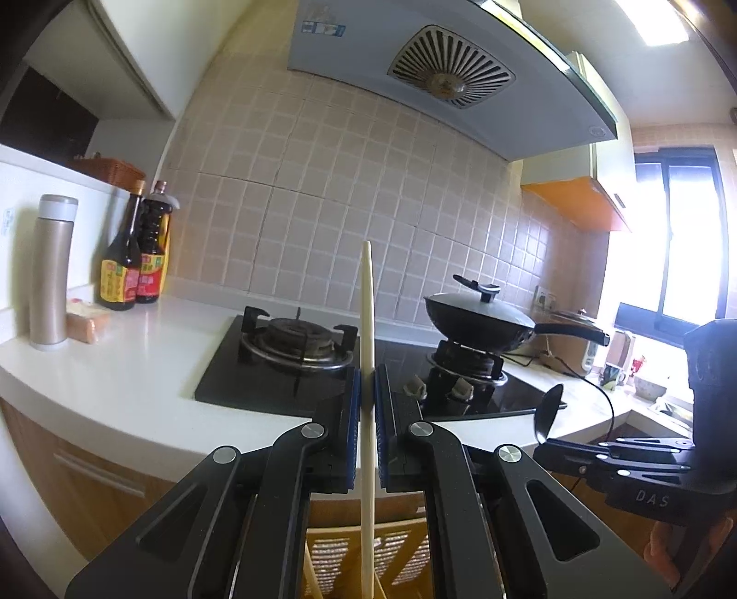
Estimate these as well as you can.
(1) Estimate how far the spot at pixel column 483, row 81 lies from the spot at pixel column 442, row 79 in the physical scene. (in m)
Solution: 0.117
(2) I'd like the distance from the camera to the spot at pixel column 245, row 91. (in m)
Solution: 0.604
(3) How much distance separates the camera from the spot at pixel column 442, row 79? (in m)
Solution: 0.563
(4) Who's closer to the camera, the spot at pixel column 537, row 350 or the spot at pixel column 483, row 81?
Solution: spot at pixel column 483, row 81
